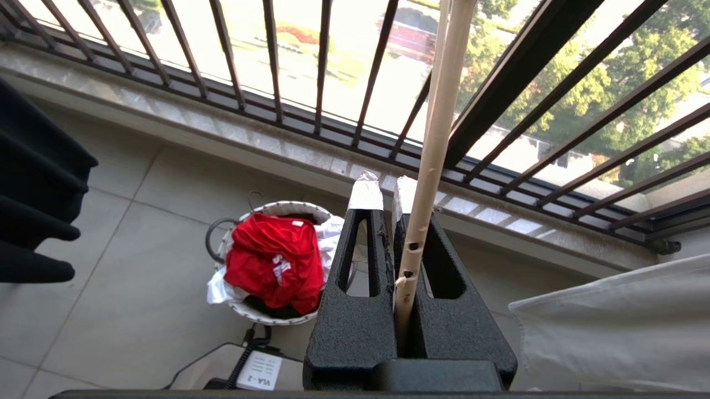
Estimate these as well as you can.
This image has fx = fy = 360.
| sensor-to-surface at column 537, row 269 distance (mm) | 1440 |
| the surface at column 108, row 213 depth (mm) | 1339 |
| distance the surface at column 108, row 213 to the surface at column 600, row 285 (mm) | 1543 |
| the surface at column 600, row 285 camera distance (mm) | 700 |
